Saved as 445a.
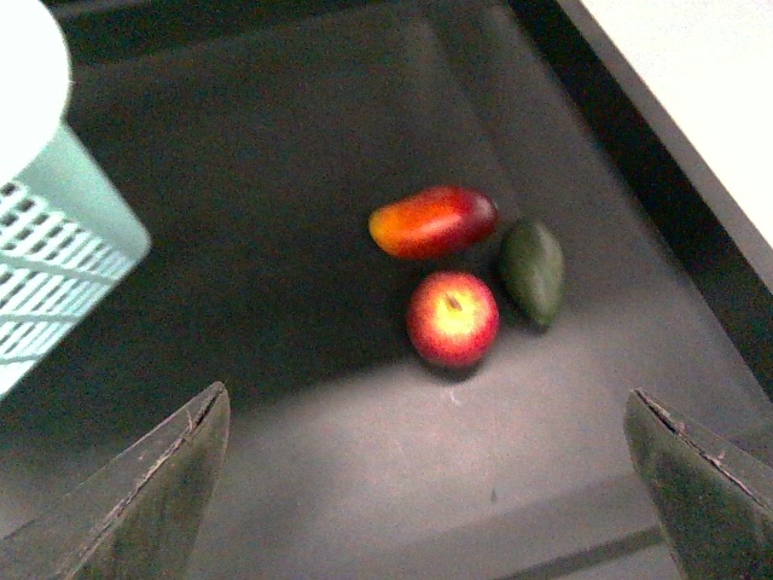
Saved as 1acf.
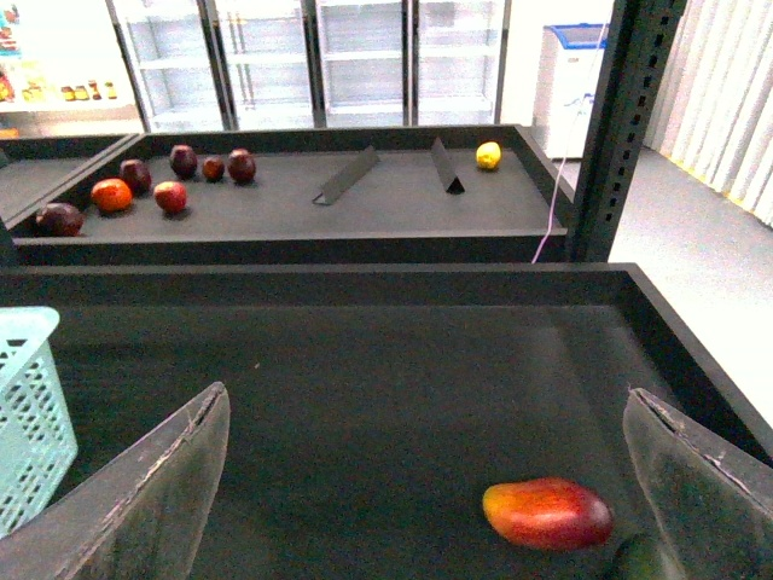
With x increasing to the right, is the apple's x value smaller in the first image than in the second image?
no
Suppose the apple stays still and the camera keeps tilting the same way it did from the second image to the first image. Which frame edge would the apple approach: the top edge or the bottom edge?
the bottom edge
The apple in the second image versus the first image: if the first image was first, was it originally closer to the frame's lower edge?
yes
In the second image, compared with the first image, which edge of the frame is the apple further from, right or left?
right
